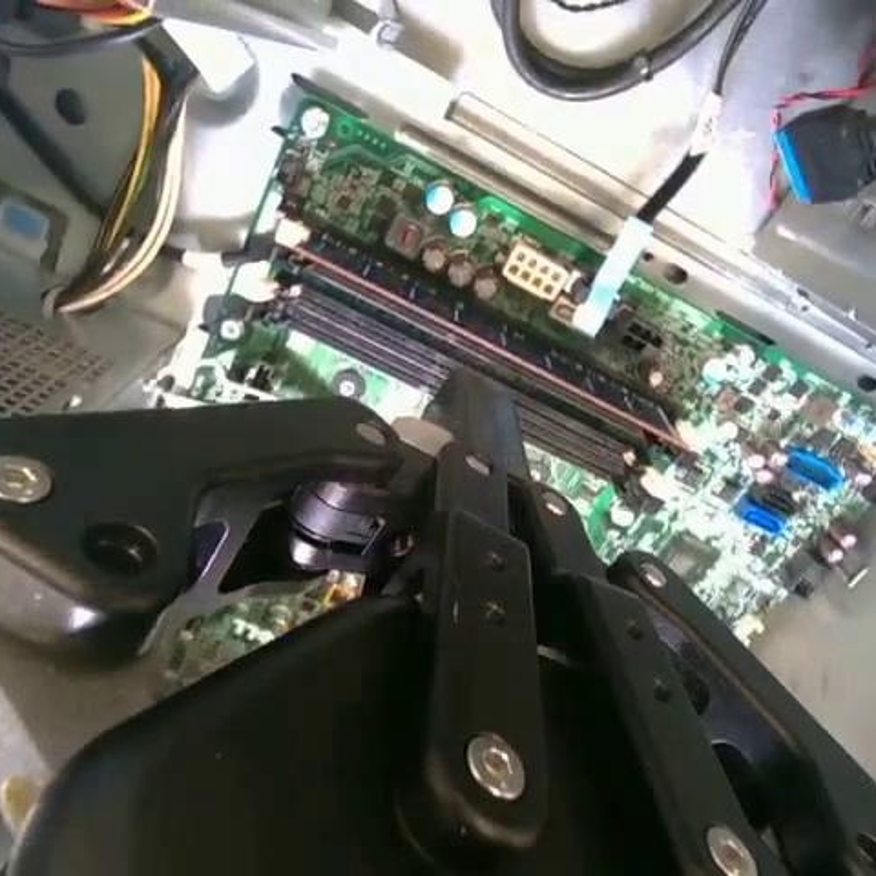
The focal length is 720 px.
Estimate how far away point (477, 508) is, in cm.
10.8
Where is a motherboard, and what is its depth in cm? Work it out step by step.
Location: (701, 451)
Edge pixels: (270, 257), (868, 508)
Apparent size = √((868 - 270)² + (508 - 257)²) = 649 px
Actual size ≈ 23.4 cm
Distance from the camera = focal length × actual size / apparent size = 720 × 23.4 / 649 = 26.0 cm
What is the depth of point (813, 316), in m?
0.252
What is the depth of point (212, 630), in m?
0.304
